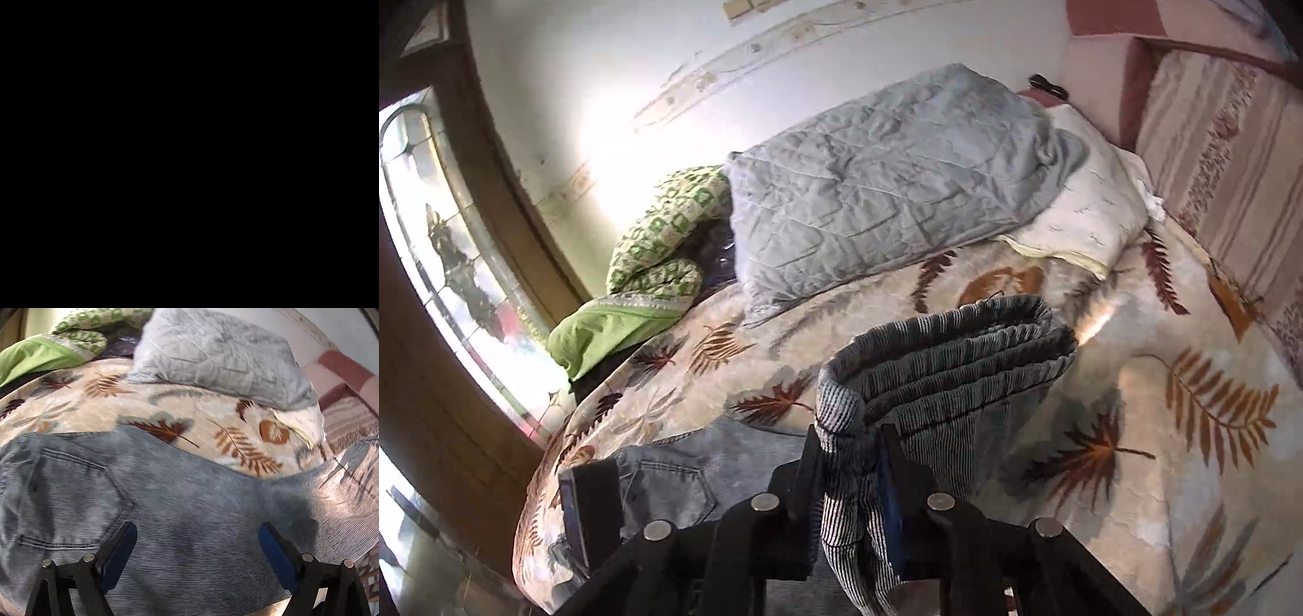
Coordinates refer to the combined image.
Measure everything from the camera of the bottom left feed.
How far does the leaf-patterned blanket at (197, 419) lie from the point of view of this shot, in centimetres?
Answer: 33.9 centimetres
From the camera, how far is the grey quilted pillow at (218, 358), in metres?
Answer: 0.390 metres
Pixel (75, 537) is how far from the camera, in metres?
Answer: 0.115 metres
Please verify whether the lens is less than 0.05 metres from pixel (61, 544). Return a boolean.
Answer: false
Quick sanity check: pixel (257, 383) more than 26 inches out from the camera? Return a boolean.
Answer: false
